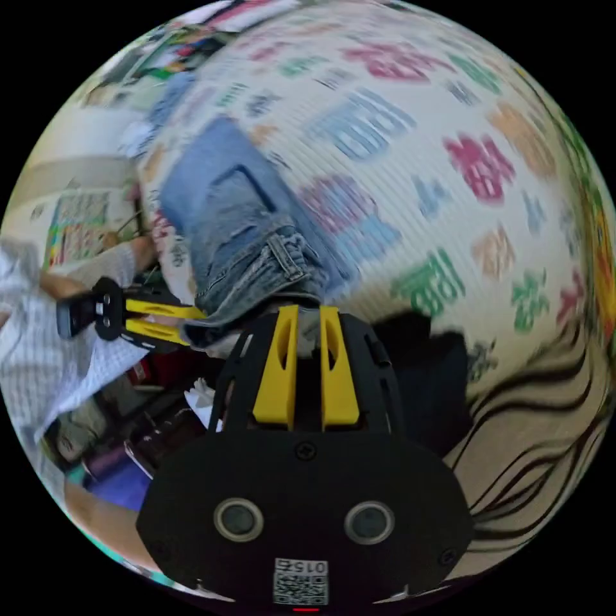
Q1. Could you tell me how far apart pixel (x=471, y=347) and pixel (x=470, y=298) really are? No need to be exact.
A1. 82 millimetres.

Q2. Could you tell me how far apart pixel (x=453, y=254) and pixel (x=434, y=332) really are? No need to be exact.
A2. 113 millimetres.

Q3. Could you tell me how far apart pixel (x=360, y=221) and pixel (x=339, y=152) really are? No need to be exact.
A3. 106 millimetres.

Q4. Can you tell me which is farther away, pixel (x=369, y=312) or pixel (x=360, y=221)?
A4. Pixel (x=369, y=312).

